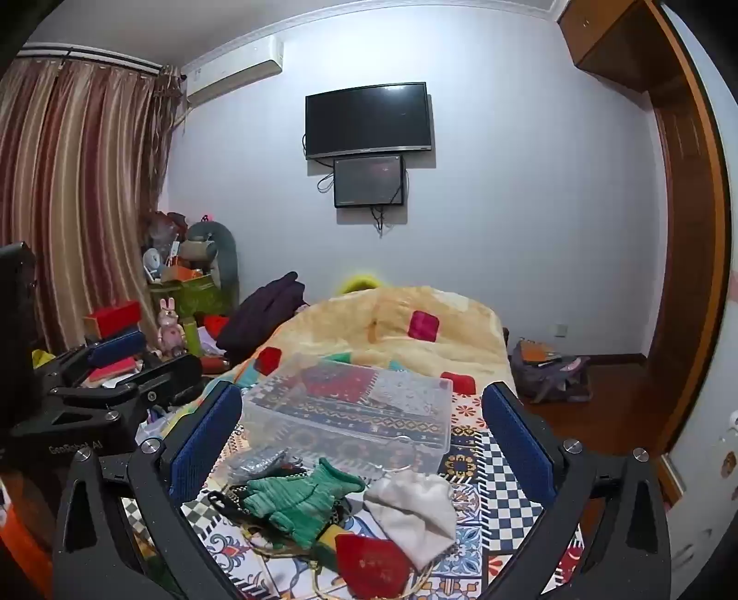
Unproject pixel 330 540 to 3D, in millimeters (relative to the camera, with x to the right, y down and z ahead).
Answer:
(-26, 202, 184)

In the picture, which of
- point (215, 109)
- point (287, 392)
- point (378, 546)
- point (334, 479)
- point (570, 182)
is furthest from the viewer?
point (215, 109)

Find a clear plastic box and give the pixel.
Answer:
[354, 411]

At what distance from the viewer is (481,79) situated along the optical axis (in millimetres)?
1178

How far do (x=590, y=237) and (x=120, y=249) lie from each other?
3.008 meters

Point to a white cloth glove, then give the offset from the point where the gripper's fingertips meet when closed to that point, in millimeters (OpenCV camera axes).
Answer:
(414, 507), offset (51, 156, 90)

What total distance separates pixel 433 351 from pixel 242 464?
1.895 ft

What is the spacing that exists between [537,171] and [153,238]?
264.3cm

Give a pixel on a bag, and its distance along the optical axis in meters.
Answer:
[549,369], 1.175 meters

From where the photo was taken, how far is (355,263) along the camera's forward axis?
1693 millimetres

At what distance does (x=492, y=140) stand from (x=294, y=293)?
4.446 ft

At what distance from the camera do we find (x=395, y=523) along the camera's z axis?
219 mm

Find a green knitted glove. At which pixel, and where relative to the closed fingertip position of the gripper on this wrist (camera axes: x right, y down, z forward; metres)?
[300,501], offset (-0.053, 0.133, 0.072)

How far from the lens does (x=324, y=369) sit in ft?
1.625

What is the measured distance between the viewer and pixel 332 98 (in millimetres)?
1350

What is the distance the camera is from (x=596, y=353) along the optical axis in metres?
1.456

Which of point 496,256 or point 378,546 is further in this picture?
point 496,256

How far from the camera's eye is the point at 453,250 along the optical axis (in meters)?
1.535

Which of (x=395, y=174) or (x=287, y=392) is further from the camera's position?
(x=395, y=174)

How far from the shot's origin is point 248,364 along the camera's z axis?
78.0 centimetres

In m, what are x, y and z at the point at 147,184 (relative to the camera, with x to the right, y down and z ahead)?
(-1.648, -0.938, 1.603)
